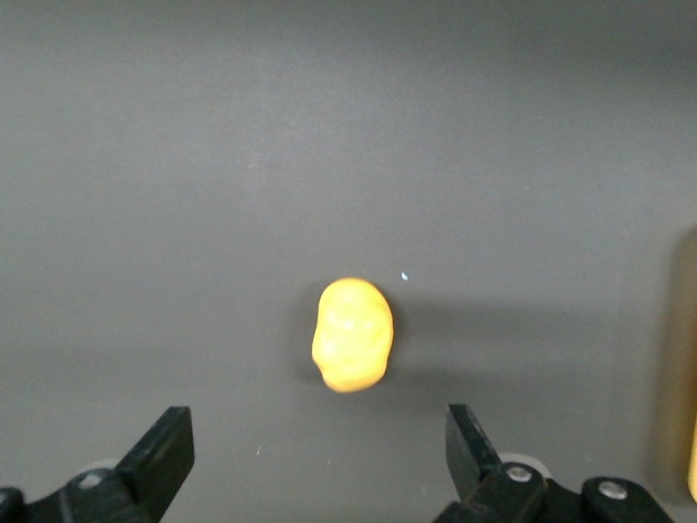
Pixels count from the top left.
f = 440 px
From the lens, pixel (482, 31) is about 35.8 cm away.
The depth of pixel (522, 242) is 37.5 cm.
The depth of pixel (144, 223) is 38.3 cm.
Pixel (323, 66) lies at roughly 36.5 cm from the camera.
